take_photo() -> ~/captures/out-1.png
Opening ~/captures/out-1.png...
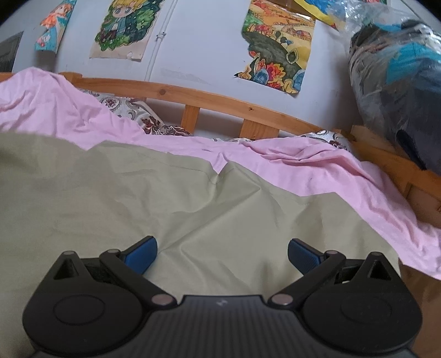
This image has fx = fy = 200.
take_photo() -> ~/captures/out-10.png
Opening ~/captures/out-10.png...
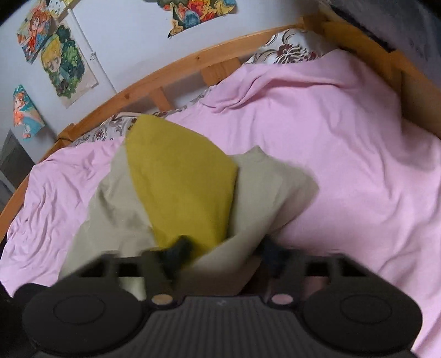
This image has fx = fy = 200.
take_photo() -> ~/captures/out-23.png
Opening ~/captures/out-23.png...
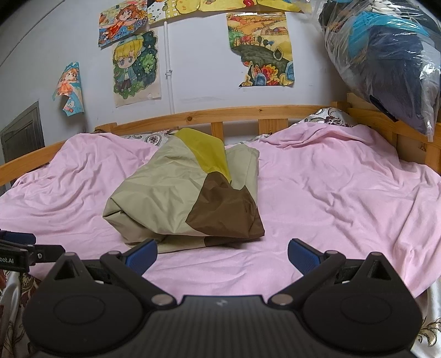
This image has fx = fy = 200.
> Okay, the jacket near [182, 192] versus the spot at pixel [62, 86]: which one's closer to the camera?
The jacket near [182, 192]
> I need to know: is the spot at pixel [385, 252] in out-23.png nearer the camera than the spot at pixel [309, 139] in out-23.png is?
Yep
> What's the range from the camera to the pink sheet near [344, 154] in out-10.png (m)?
About 0.217 metres
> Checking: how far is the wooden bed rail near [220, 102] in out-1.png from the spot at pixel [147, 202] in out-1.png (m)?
About 0.488 metres
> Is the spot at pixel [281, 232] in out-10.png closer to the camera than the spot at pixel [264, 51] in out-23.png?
Yep
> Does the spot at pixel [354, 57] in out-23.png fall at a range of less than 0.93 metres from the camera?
Yep
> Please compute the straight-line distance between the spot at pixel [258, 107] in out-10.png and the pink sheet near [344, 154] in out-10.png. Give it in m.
About 0.185 metres
